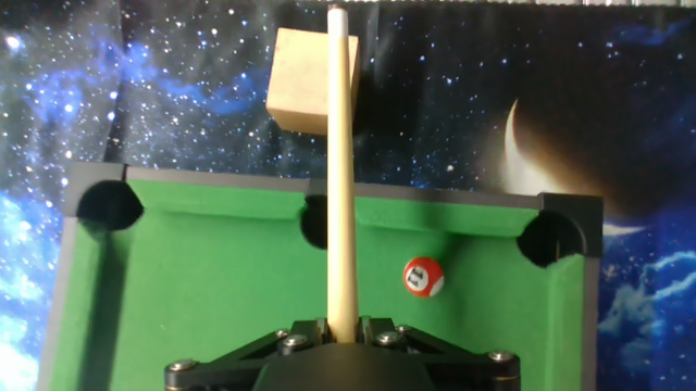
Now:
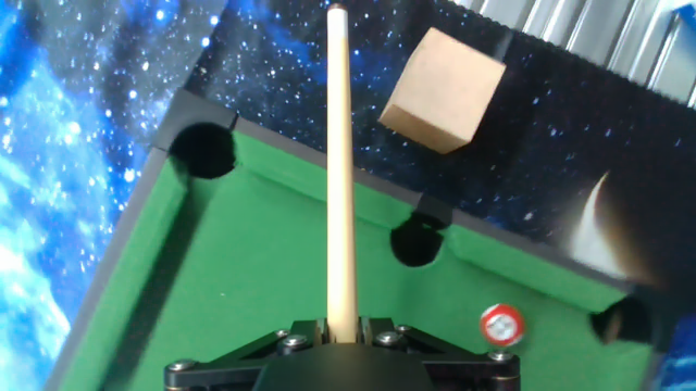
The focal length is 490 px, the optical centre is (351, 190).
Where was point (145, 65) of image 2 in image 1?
[68, 153]
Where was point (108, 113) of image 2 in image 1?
[48, 204]
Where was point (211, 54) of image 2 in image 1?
[119, 124]
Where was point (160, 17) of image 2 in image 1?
[69, 110]
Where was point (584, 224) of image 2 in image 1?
[508, 155]
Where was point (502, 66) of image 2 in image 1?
[354, 37]
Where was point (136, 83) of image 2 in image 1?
[65, 170]
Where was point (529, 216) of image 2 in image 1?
[450, 167]
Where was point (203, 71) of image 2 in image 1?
[116, 140]
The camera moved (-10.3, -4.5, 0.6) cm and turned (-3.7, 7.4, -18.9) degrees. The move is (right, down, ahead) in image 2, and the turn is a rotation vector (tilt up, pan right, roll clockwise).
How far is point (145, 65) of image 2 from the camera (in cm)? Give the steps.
Same point in image 1: (68, 153)
Lens distortion: small
Without the rotation = (68, 153) rotated by (3.7, -7.4, 18.9) degrees = (9, 7)
Disparity in x = 9 - 145 = -136 px
Pixels from centre = 9 - 351 = -342 px
Depth = (focal length × move right - pixels from centre × move ahead) / disparity = (490 × (-10.3) - (-342) × 0.6) / (-136) = (-5047 - (-205.2)) / (-136) = -4841.8 / (-136) = 35.6 cm
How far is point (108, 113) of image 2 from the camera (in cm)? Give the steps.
Same point in image 1: (48, 204)
Lens distortion: small
Without the rotation = (48, 204) rotated by (3.7, -7.4, 18.9) degrees = (-30, 52)
Disparity in x = -30 - 108 = -138 px
Pixels from centre = -30 - 351 = -381 px
Depth = (focal length × move right - pixels from centre × move ahead) / disparity = (490 × (-10.3) - (-381) × 0.6) / (-138) = (-5047 - (-228.6)) / (-138) = -4818.4 / (-138) = 34.9 cm
